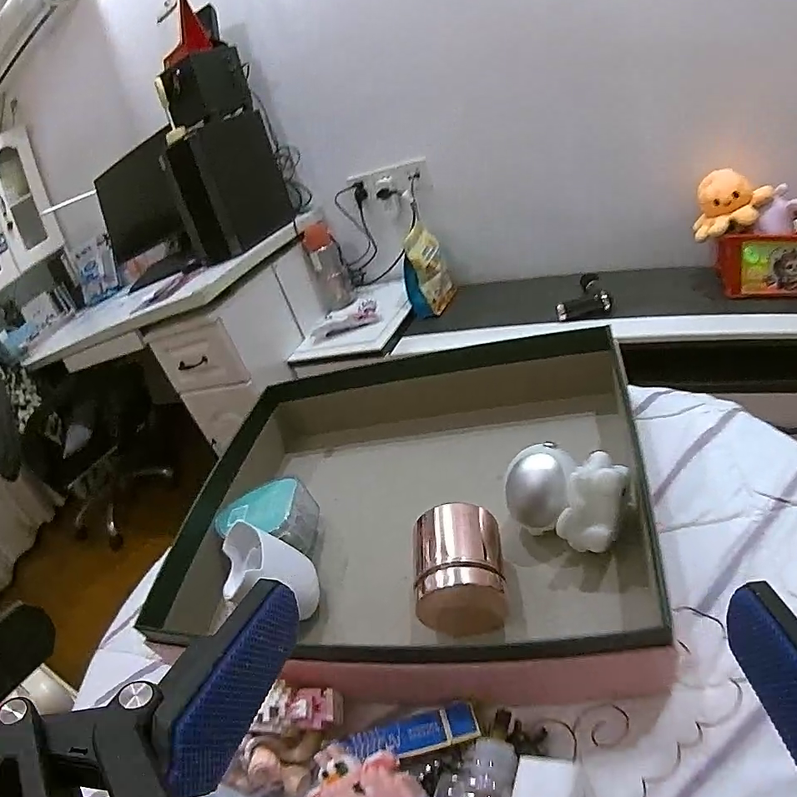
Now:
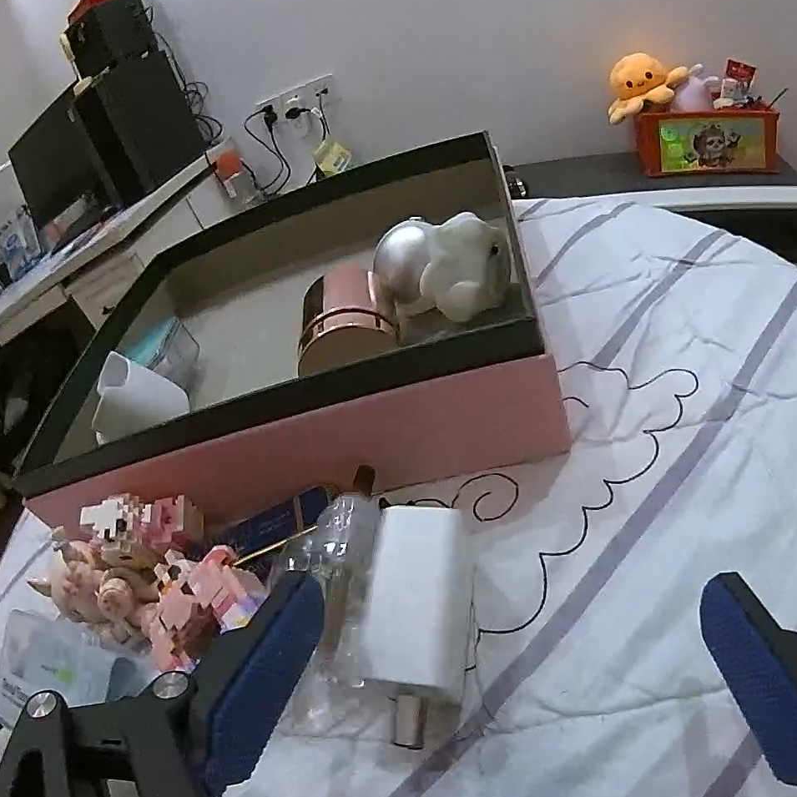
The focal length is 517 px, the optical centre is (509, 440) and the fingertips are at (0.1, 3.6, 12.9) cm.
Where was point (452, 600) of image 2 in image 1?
out of view
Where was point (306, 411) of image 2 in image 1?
[449, 663]
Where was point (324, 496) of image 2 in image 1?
[466, 712]
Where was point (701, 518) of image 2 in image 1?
[764, 760]
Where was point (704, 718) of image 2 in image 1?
out of view
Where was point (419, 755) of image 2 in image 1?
out of view
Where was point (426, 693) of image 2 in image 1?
out of view
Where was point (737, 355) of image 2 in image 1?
out of view
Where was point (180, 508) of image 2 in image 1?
[330, 701]
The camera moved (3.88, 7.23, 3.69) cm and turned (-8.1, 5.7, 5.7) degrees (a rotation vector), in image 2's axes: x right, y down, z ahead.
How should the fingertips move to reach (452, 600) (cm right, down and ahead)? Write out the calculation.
Same point in image 1: out of view, so can't triangulate
Estimated depth: about 13.2 cm
Right of the camera = (x - centre x) * depth / focal length = (452 - 509) * 13.2 / 517 = -1.5 cm
Down from the camera = (y - centre y) * depth / focal length = (600 - 440) * 13.2 / 517 = 4.1 cm
From the fingertips = (right, down, depth) - fingertips = (-1.5, 4.1, 13.2) - (0.1, 3.6, 12.9) = (-1.6, 0.5, 0.3) cm
Between the fingers? yes
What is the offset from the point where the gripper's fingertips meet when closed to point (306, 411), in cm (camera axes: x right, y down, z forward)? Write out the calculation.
Same point in image 1: (449, 663)
Lens distortion: too large to triangulate
Estimated depth: about 16.2 cm
Right of the camera: about -6.7 cm
Down from the camera: about -0.9 cm
From the fingertips = (right, down, depth) - fingertips = (-6.7, -0.9, 16.2) - (0.1, 3.6, 12.9) = (-6.8, -4.5, 3.3) cm
Between the fingers? no
